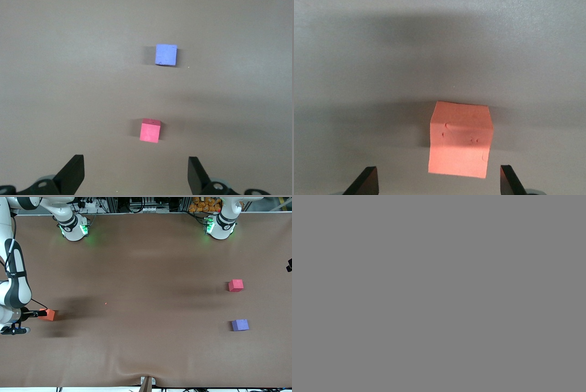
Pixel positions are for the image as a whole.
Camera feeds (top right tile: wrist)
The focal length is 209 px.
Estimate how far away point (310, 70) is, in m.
0.263
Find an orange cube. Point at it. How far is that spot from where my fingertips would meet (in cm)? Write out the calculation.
Where the fingertips would meet: pixel (439, 169), depth ≈ 16.4 cm
Orange cube: pixel (459, 139), depth ≈ 21.6 cm
Ahead = object depth - fingertip depth = 21.6 - 16.4 = 5.2 cm
Right of the fingertips ≈ 1.7 cm
Down from the fingertips ≈ -1.2 cm
Straight-line distance = √(ahead² + right² + down²) = √(5.2² + 1.7² + (-1.2)²) = 5.6 cm
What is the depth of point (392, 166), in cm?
30.4
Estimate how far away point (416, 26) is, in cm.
23.7
